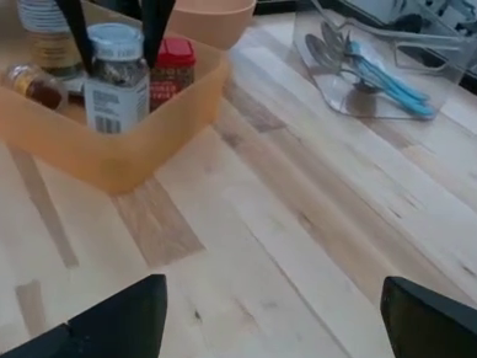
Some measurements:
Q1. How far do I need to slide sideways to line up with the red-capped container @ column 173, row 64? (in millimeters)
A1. left: 69 millimetres

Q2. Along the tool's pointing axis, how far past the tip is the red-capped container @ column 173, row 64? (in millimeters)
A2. 290 millimetres

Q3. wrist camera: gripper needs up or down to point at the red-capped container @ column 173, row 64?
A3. up

